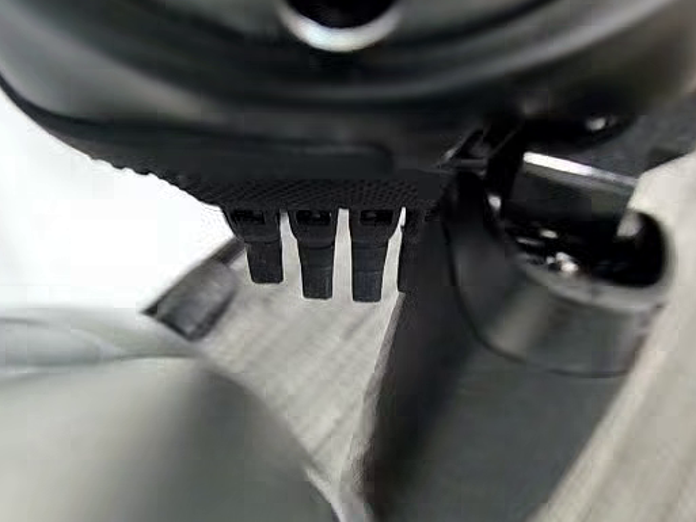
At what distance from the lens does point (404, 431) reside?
7.0cm

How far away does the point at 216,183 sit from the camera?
0.076 meters

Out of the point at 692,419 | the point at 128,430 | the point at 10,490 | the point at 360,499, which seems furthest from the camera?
the point at 692,419

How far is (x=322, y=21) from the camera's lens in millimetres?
46

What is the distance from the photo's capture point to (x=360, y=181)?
70 millimetres

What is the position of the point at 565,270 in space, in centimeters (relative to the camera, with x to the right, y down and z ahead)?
(2.7, 0.1, 5.2)

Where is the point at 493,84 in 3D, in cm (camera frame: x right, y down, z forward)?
(1.6, -1.9, 4.7)

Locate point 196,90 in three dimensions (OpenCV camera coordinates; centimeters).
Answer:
(-1.8, -2.0, 4.9)

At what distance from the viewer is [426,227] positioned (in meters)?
0.066

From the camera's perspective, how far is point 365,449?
0.086 meters

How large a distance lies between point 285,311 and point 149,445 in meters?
0.430

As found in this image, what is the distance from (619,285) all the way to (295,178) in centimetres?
4.8

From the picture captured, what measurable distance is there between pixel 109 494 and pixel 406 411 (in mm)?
131

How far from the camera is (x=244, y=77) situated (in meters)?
0.048

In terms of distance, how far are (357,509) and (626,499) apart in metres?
0.658

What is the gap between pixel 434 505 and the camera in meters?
0.072

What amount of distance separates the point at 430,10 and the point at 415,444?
6.2 centimetres

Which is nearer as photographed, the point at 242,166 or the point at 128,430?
the point at 242,166

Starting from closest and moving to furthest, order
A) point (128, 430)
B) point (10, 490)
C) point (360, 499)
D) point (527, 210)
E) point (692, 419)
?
point (527, 210), point (360, 499), point (10, 490), point (128, 430), point (692, 419)

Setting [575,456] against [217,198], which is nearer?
[575,456]

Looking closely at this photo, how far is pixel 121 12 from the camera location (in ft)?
0.145

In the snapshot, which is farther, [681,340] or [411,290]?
[681,340]
